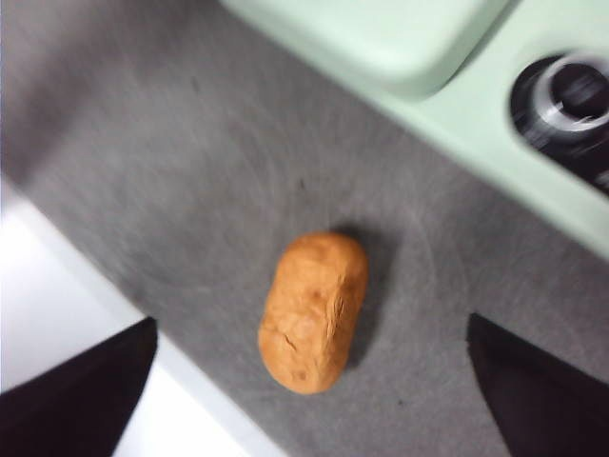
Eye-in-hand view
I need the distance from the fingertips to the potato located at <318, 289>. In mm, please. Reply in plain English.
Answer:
Close to 102 mm.
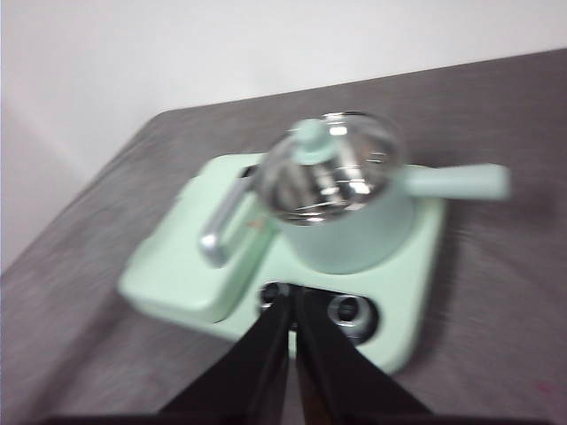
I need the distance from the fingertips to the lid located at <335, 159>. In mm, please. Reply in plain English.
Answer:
Close to 279 mm.
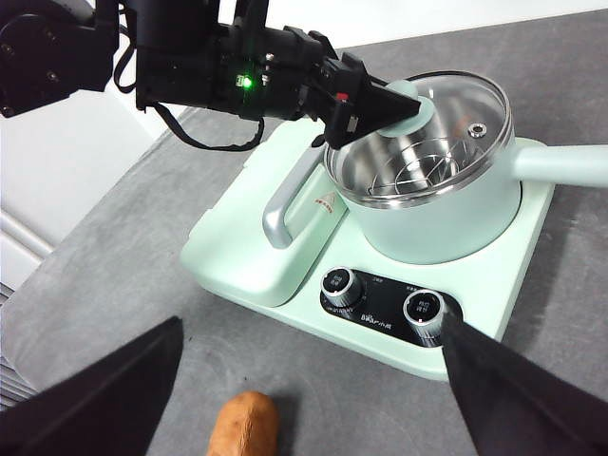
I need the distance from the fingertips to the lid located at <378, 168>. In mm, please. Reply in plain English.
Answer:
Close to 274 mm.
